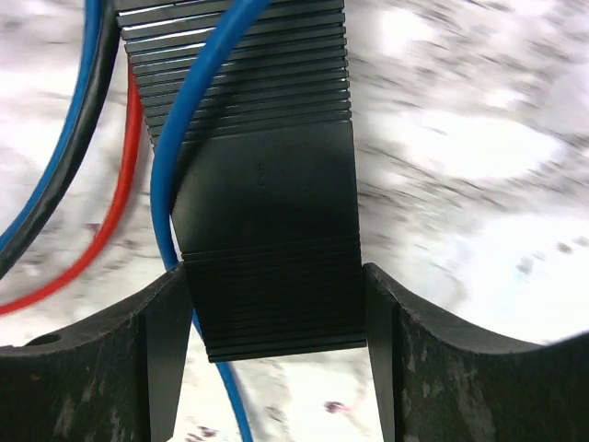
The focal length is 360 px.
**What depth does the camera see the point at column 417, row 63 at?**
The camera is 130 mm from the point at column 417, row 63.

**Distance from the point at column 417, row 63 to the point at column 360, row 92?**
That's roughly 22 mm.

**Which is nearer to the camera, would you say: the point at column 360, row 92 or the point at column 122, row 337?**
It's the point at column 122, row 337.

**What is the Euclidean distance between the point at column 552, row 19 and the point at column 299, row 378?**
188 mm

**Find the distance between the point at column 470, row 200 and the camera.**
Estimated at 147 mm.

**Which has the larger distance to the camera, the point at column 528, row 313 or the point at column 299, row 378?**
It would be the point at column 299, row 378.

**Depth of the point at column 552, row 19 from the viewer?**
About 121 mm.

